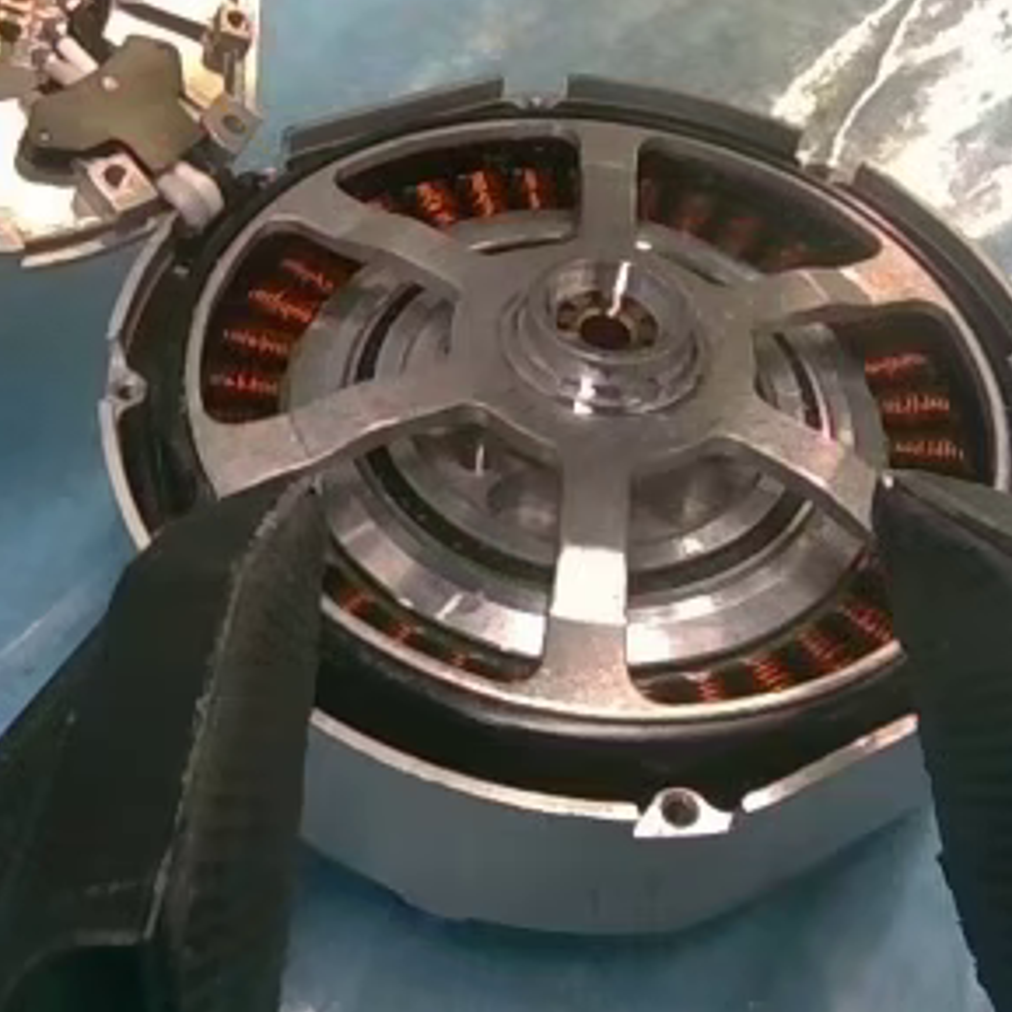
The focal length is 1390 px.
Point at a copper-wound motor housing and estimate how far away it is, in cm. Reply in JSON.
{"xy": [597, 358], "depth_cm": 13.4}
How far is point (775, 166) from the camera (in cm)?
15.9
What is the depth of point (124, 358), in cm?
14.2
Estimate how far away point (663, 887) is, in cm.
11.3
